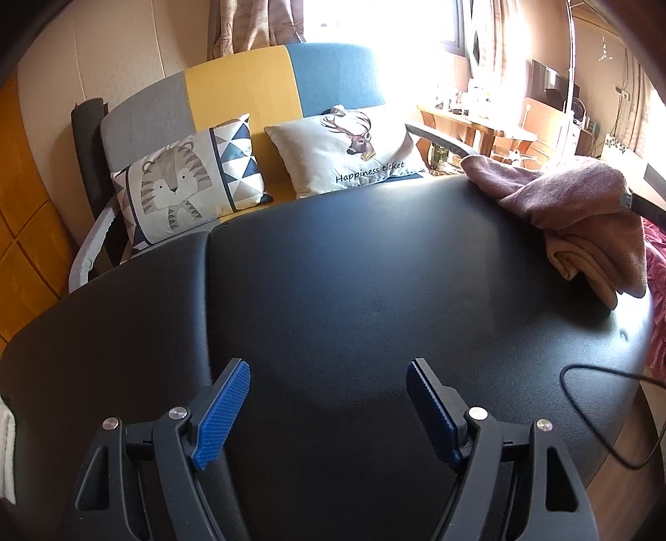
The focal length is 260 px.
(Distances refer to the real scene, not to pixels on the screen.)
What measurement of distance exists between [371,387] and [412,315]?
89 mm

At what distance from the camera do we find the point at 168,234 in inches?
27.64

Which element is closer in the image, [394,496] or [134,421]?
[394,496]

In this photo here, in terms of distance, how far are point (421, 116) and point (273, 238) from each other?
1.28 meters

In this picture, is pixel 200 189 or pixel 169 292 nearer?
pixel 169 292

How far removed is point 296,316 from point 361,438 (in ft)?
0.46

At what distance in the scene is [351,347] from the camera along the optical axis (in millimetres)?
243

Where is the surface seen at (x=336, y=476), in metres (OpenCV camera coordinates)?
(0.007, 0.145, 0.168)

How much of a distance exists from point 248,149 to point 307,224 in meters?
0.53

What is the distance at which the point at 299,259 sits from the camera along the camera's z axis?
0.32 m

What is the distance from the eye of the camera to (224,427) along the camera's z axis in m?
0.08

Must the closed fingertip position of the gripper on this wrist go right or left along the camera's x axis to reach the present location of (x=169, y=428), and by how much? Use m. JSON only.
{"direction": "left", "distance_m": 0.049}

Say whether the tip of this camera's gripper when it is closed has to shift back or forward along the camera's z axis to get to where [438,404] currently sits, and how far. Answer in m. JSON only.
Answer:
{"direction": "back", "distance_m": 0.055}

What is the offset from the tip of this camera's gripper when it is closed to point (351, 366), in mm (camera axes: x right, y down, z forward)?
(21, 32, 100)

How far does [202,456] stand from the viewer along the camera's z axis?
0.06 metres

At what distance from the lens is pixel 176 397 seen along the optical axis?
0.713 ft

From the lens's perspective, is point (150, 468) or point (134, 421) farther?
point (134, 421)

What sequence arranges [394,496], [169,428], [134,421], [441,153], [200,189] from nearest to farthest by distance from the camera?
[169,428]
[394,496]
[134,421]
[200,189]
[441,153]

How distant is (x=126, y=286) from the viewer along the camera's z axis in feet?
1.08

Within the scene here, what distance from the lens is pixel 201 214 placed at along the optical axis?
0.71 meters

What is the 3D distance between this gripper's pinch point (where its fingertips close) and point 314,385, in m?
0.10

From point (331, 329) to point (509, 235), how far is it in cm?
32.2

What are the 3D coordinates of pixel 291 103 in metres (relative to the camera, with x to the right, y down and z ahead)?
(-0.128, -0.656, 0.714)

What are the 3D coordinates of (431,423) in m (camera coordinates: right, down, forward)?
(0.036, 0.046, 0.078)

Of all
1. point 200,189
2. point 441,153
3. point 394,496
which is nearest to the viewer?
point 394,496

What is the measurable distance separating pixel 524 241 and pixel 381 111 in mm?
752

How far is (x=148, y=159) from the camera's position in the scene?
598 mm
